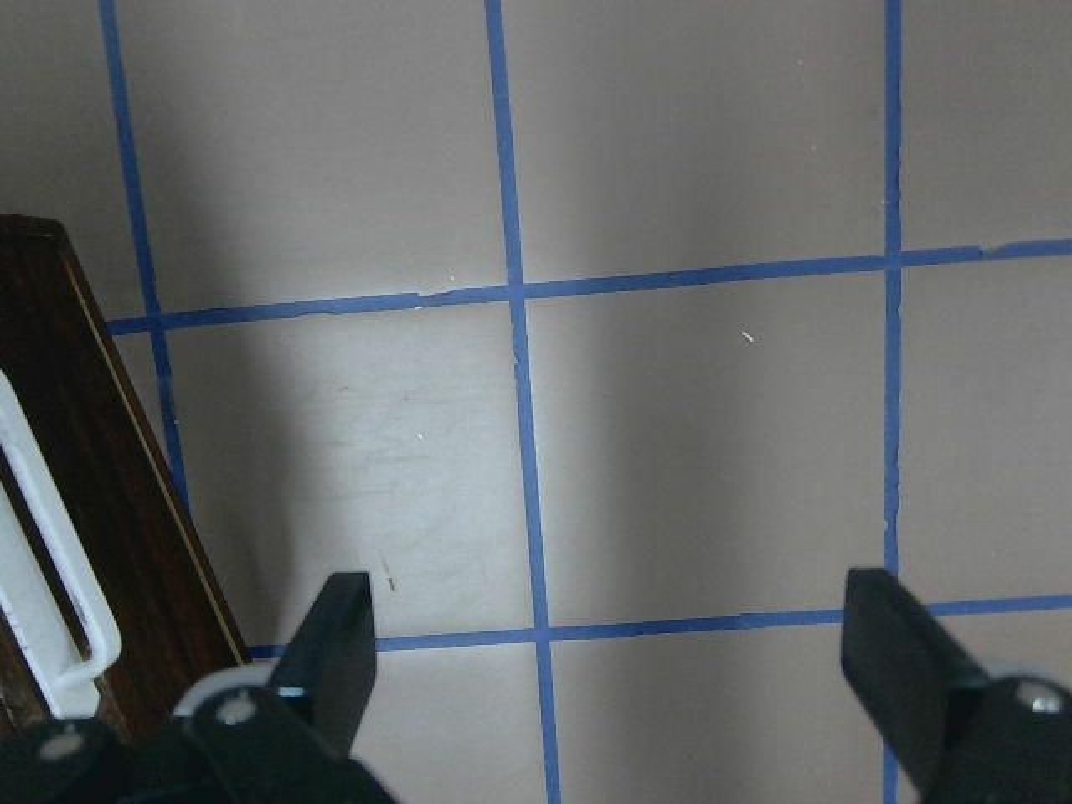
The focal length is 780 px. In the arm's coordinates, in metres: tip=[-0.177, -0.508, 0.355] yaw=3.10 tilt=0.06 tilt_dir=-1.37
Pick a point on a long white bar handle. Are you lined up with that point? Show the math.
Long white bar handle: pixel (64, 677)
Spot straight below the gripper: (588, 378)
Error right in the image ≈ -0.252 m
Error up in the image ≈ -0.120 m
Image right, in the arm's axes = (cos(yaw), sin(yaw)) = (cos(3.10), sin(3.10)) = (-0.999, 0.042)
Image up, in the arm's axes = (-sin(yaw), cos(yaw)) = (-0.042, -0.999)
Move = error right * image right + error up * image up = -0.252 * (-0.999, 0.042) + (-0.120) * (-0.042, -0.999) = (0.257, 0.109) m
Target = tip + move = (-0.177, -0.508) + (0.257, 0.109) = (0.080, -0.399) m
Length of the move = sqrt(0.257^2 + 0.109^2) = 0.279 m
Lined up (within 0.02 m)? 0.279 >= 0.02, so no
